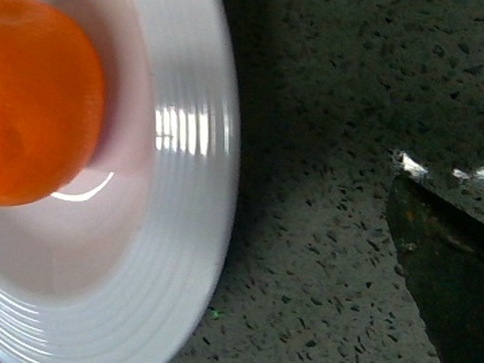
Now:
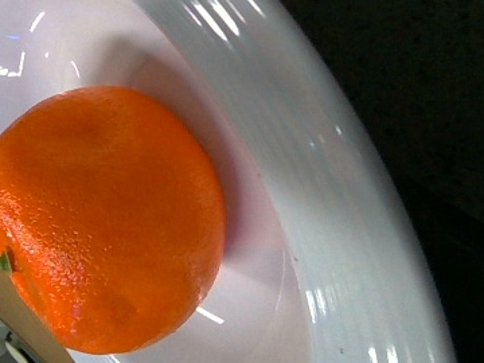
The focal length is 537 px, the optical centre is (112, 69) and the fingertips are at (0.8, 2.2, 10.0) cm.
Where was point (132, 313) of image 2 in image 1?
[21, 149]
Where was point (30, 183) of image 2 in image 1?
out of view
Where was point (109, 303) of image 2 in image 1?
[5, 132]
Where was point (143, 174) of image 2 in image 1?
[51, 42]
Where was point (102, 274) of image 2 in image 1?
[4, 106]
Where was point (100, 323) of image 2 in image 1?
out of view
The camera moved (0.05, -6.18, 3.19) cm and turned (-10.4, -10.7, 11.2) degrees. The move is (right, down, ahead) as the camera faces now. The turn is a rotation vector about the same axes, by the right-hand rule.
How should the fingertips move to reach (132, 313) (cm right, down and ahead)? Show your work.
Same point in image 1: (21, 149)
Lens distortion: small
With the camera's turn undone = (21, 149) rotated by (10.4, 10.7, -11.2) degrees = (130, 57)
Disparity in y = 57 − 313 = -256 px
Pixels from centre = 57 − 69 = -12 px
Depth = (focal length × move down − pixels from centre × move ahead) ÷ disparity = (537 × (-6.18) − (-12) × 3.19) ÷ (-256) = (-3318.66 − (-38.28)) ÷ (-256) = -3280.38 ÷ (-256) = 12.8 cm
Right of the camera = (x − centre x) × depth ÷ focal length = (132 − 112) × 12.8 ÷ 537 = 0.5 cm
Down from the camera = (y − centre y) × depth ÷ focal length = (313 − 69) × 12.8 ÷ 537 = 5.8 cm
Offset = (right, down, depth) − fingertips = (0.5, 5.8, 12.8) − (0.8, 2.2, 10.0) = (-0.3, 3.6, 2.8) cm
Is that point where the fingertips would close? no
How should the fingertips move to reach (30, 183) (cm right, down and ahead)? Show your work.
Same point in image 1: out of view, so can't triangulate
Estimated depth ≈ 13.1 cm
Right of the camera = (x − centre x) × depth ÷ focal length = (30 − 112) × 13.1 ÷ 537 = -2.0 cm
Down from the camera = (y − centre y) × depth ÷ focal length = (183 − 69) × 13.1 ÷ 537 = 2.8 cm
Offset = (right, down, depth) − fingertips = (-2.0, 2.8, 13.1) − (0.8, 2.2, 10.0) = (-2.8, 0.6, 3.1) cm
Is that point where the fingertips would close? no
